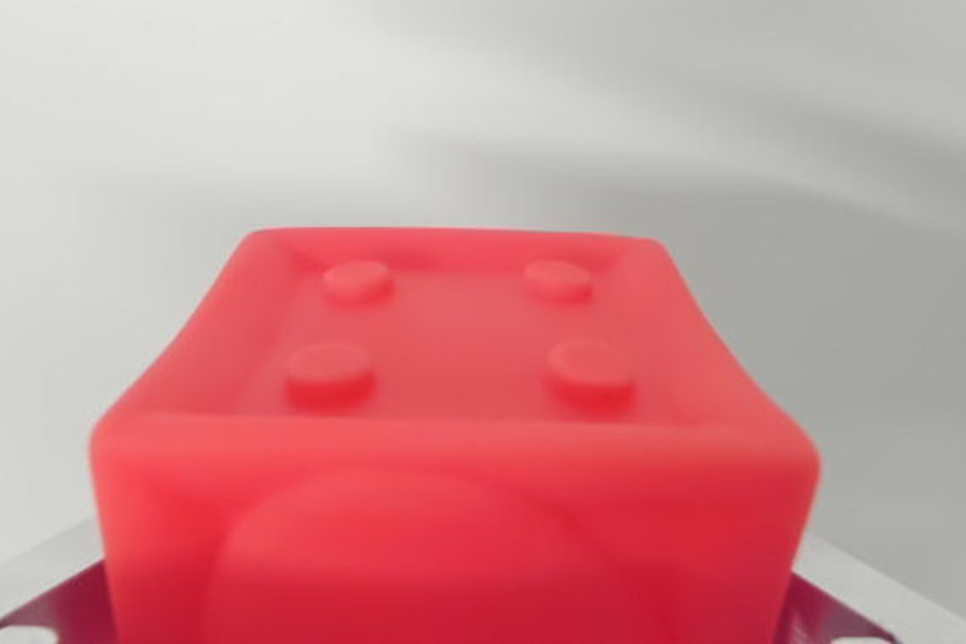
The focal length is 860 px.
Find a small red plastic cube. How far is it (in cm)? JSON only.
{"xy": [436, 434], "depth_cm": 6.7}
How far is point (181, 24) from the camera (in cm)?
18.7
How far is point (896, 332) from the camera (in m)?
0.207
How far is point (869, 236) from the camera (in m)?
0.200
